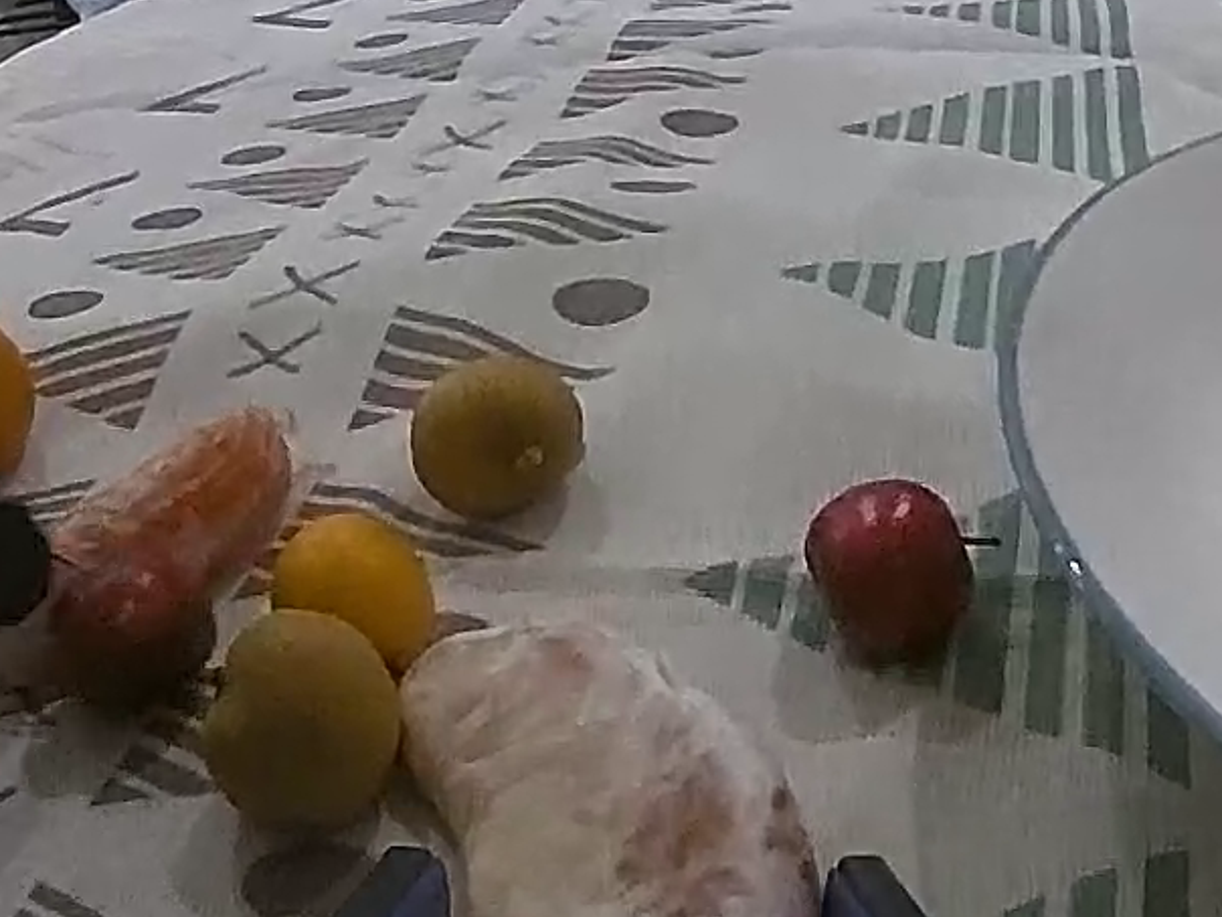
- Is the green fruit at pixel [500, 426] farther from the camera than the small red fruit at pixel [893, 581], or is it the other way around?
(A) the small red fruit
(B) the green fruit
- B
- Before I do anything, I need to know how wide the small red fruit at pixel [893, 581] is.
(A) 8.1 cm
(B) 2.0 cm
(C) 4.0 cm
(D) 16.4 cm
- B
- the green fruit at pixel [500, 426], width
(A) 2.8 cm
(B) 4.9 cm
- A
